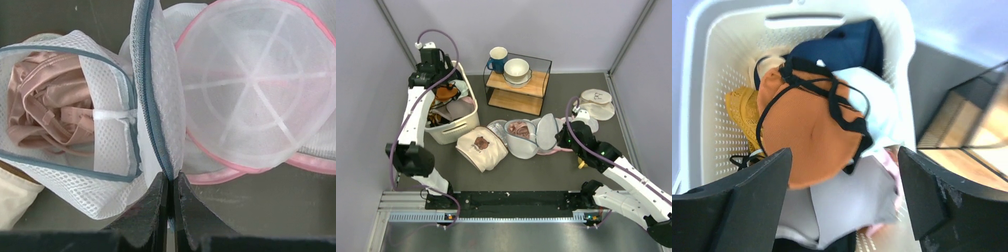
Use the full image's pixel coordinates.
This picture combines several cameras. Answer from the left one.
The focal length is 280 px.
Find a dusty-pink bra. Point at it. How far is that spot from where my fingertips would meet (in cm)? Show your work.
Where the fingertips would meet: at (172, 177), depth ≈ 14.9 cm
Dusty-pink bra: at (41, 109), depth ≈ 26.9 cm
Forward = object depth - fingertip depth = 26.9 - 14.9 = 12.0 cm
Right of the fingertips ≈ -13.0 cm
Down from the fingertips ≈ -5.0 cm
Straight-line distance = sqrt(forward^2 + right^2 + down^2) = sqrt(12.0^2 + (-13.0)^2 + (-5.0)^2) = 18.4 cm
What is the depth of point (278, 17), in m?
0.251
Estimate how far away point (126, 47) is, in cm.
32.2
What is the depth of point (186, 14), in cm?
29.4
